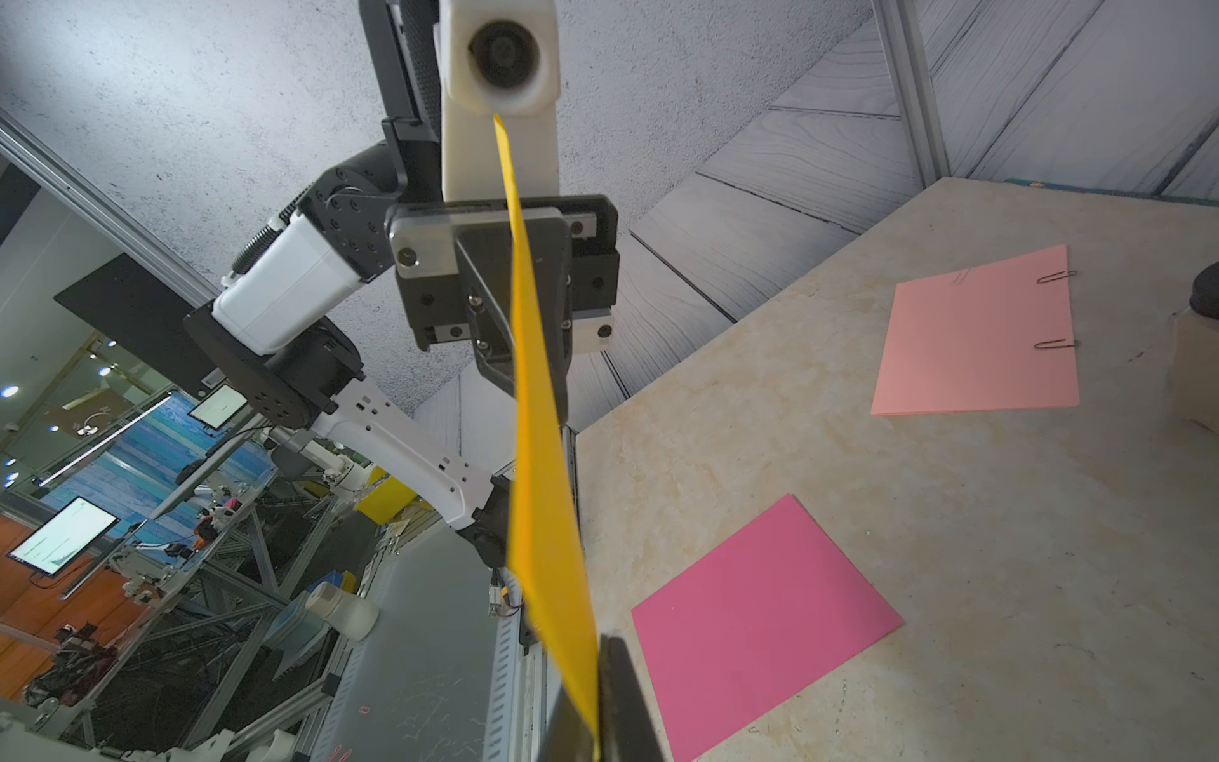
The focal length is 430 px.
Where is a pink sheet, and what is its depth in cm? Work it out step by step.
Pixel: (759, 620)
Edge pixels: (653, 687), (846, 558)
Size in pixels = √((846 − 653)² + (687 − 558)²) = 232 px
Real size ≈ 20.3 cm
Depth = focal length × real size ÷ size in pixels = 430 × 20.3 ÷ 232 = 37.6 cm
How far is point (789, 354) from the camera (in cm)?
57.3
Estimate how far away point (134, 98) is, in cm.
54.1
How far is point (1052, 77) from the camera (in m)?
0.45
